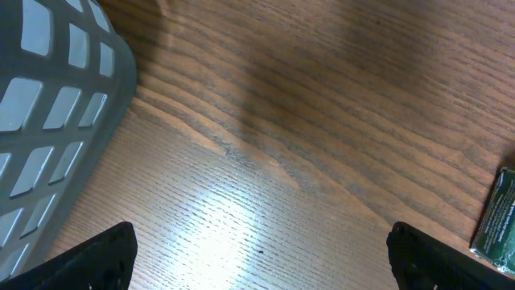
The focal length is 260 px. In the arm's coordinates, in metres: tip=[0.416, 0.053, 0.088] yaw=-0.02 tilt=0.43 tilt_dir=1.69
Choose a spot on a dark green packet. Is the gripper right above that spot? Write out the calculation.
Dark green packet: pixel (492, 248)
Spot straight below the gripper: (267, 187)
Error right in the image ≈ 0.151 m
Error up in the image ≈ -0.035 m
Image right, in the arm's axes = (cos(yaw), sin(yaw)) = (cos(-0.02), sin(-0.02)) = (1.000, -0.020)
Image up, in the arm's axes = (-sin(yaw), cos(yaw)) = (0.020, 1.000)
Move = error right × image right + error up × image up = 0.151 × (1.000, -0.020) + (-0.035) × (0.020, 1.000) = (0.150, -0.038) m
Target = tip + move = (0.416, 0.053) + (0.150, -0.038) = (0.566, 0.015) m
Length of the move = √(0.150² + (-0.038)²) = 0.155 m
Lined up (within 0.02 m)? 0.155 ≥ 0.02, so no
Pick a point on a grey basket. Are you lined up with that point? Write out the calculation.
Grey basket: pixel (68, 65)
Spot straight below the gripper: (267, 187)
Error right in the image ≈ -0.089 m
Error up in the image ≈ 0.069 m
Image right, in the arm's axes = (cos(yaw), sin(yaw)) = (cos(-0.02), sin(-0.02)) = (1.000, -0.020)
Image up, in the arm's axes = (-sin(yaw), cos(yaw)) = (0.020, 1.000)
Move = error right × image right + error up × image up = -0.089 × (1.000, -0.020) + 0.069 × (0.020, 1.000) = (-0.088, 0.071) m
Target = tip + move = (0.416, 0.053) + (-0.088, 0.071) = (0.328, 0.124) m
Length of the move = √((-0.088)² + 0.071²) = 0.113 m
Lined up (within 0.02 m)? 0.113 ≥ 0.02, so no
